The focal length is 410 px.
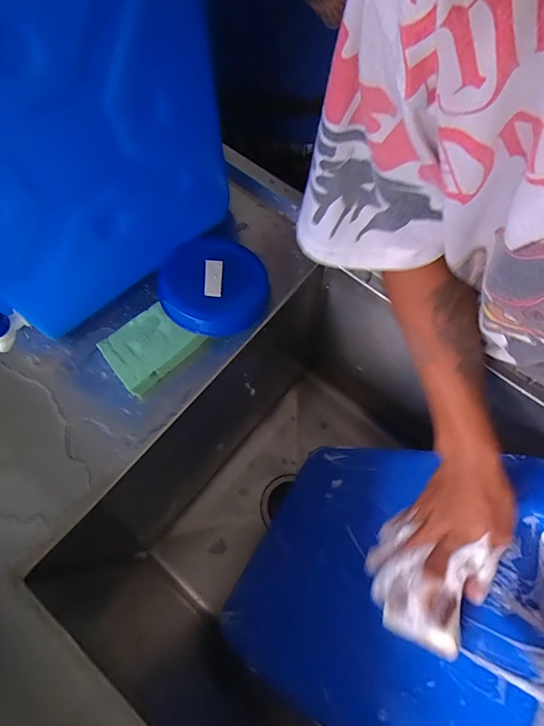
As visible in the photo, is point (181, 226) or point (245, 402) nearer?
point (181, 226)

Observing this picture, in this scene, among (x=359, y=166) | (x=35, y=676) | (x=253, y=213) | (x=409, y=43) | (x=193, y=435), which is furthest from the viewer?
(x=193, y=435)

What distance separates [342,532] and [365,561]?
0.060m

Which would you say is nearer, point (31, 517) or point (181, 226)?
point (31, 517)

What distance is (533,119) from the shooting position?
0.522 ft

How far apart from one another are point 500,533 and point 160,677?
0.618 meters

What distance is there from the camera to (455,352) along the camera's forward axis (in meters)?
0.376

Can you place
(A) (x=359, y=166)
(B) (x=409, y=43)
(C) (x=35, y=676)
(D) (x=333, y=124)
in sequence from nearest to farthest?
(B) (x=409, y=43) → (D) (x=333, y=124) → (A) (x=359, y=166) → (C) (x=35, y=676)

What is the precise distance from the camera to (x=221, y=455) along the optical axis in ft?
2.469

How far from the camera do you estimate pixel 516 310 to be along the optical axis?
277 mm

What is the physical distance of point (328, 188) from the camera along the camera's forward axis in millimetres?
280

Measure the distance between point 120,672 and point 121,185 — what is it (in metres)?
0.722

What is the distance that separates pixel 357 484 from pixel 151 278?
0.376 meters

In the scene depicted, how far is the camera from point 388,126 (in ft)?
0.697

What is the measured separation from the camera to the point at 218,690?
2.275 feet

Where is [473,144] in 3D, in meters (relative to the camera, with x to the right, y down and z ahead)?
(0.084, -0.091, 0.171)

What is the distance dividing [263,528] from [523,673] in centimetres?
49.5

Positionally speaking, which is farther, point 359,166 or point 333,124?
point 359,166

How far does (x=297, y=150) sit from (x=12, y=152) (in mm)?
464

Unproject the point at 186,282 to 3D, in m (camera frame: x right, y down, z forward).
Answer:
(-0.092, -0.087, 0.442)

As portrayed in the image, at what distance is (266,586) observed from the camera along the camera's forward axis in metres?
0.519

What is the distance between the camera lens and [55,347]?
459mm

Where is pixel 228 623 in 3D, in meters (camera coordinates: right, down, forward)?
(-0.057, 0.341, 0.538)
